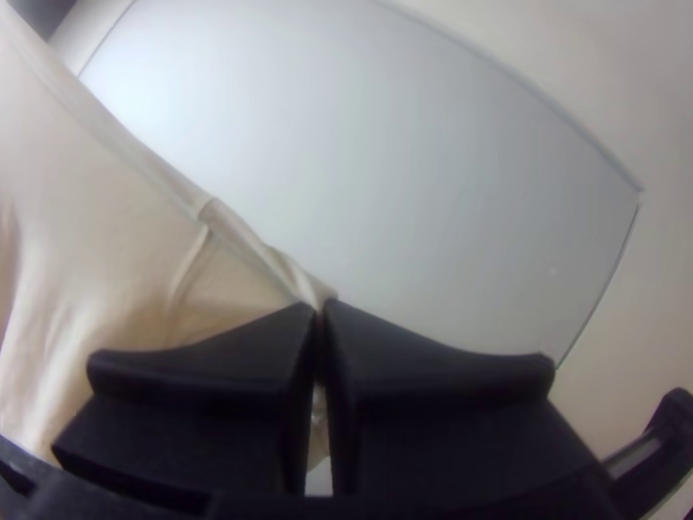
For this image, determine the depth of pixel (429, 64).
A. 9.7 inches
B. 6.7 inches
A

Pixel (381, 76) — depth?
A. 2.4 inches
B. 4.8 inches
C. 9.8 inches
C

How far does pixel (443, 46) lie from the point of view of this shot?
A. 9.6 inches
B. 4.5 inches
A

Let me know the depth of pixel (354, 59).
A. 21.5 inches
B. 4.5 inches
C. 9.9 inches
C

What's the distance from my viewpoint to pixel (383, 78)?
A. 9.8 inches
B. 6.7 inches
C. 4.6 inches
A

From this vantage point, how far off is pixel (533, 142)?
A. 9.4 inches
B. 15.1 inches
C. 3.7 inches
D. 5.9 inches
A

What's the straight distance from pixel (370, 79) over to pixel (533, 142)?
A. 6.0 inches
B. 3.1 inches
A

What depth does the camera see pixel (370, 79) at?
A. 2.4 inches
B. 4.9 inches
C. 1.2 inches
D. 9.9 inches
D

